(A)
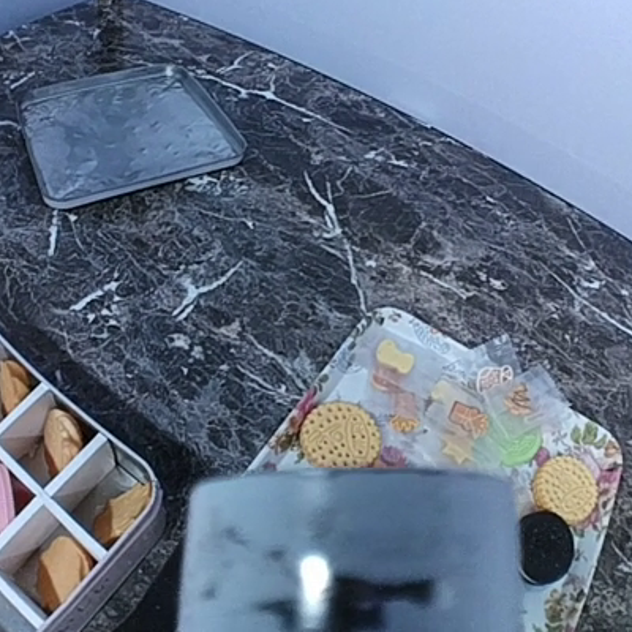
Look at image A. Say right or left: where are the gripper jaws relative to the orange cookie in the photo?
right

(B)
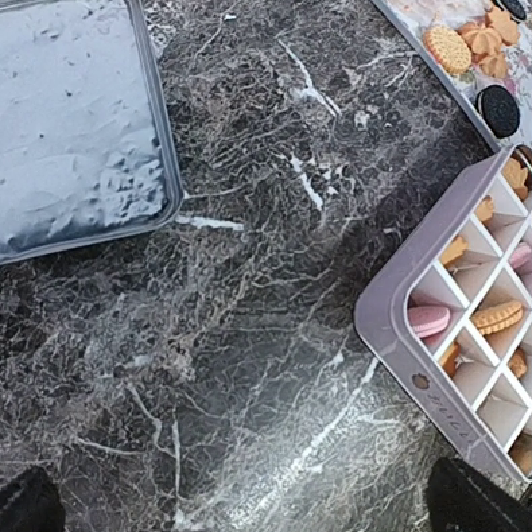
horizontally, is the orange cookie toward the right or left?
right

